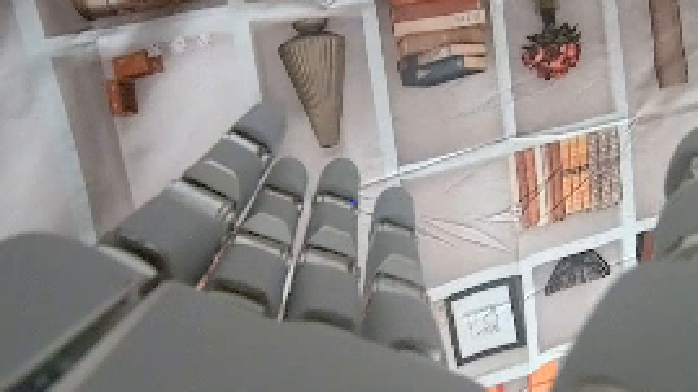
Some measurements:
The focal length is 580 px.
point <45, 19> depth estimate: 58.1cm
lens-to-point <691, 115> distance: 83.3cm
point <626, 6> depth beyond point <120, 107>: 16.6cm
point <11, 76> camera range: 58.2cm
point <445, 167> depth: 72.5cm
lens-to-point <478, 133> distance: 73.1cm
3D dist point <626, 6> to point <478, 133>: 28.4cm
